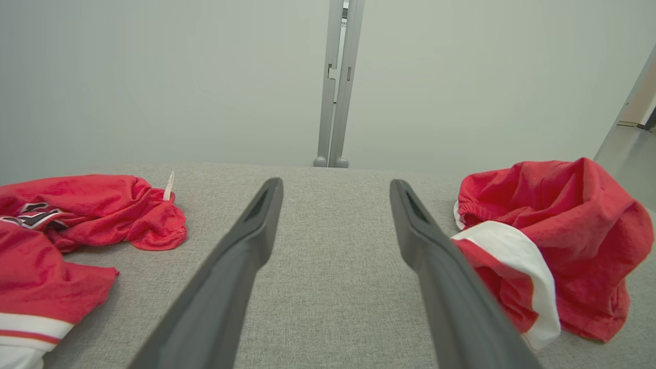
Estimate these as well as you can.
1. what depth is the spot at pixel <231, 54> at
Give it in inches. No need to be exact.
Around 25 in.
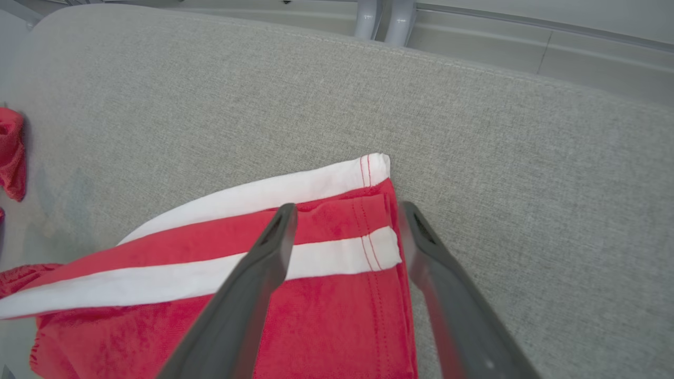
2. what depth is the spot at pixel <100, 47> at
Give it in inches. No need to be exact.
Around 11 in.
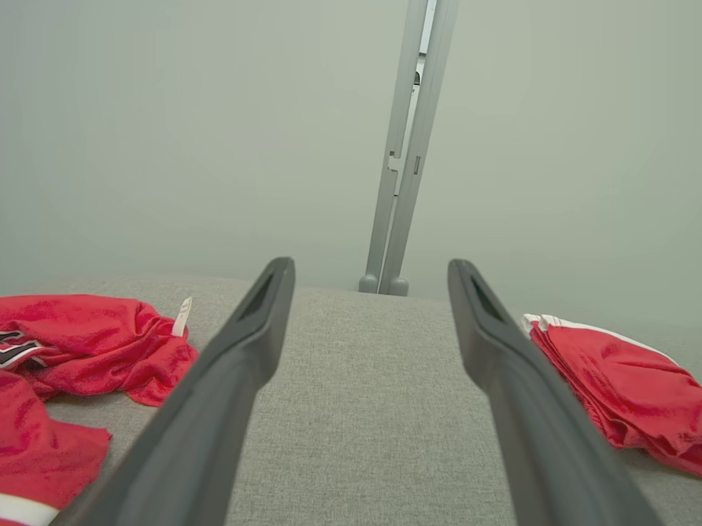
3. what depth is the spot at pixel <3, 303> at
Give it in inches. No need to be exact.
Around 11 in.
